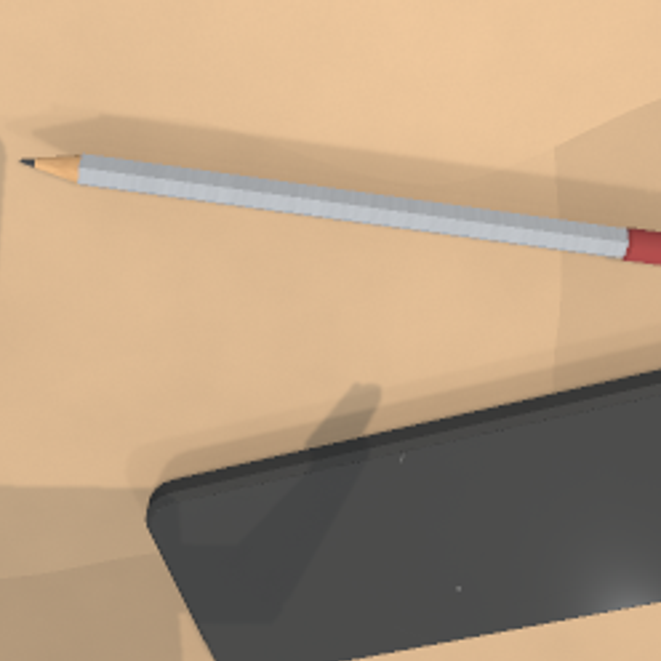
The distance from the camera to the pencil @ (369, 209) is 19.4 cm.
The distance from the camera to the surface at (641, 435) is 22.8 cm.
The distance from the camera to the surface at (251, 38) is 17.9 cm.
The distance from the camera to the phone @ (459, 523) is 24.4 cm.
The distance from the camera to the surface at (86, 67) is 18.2 cm.
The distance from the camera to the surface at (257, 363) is 22.5 cm.
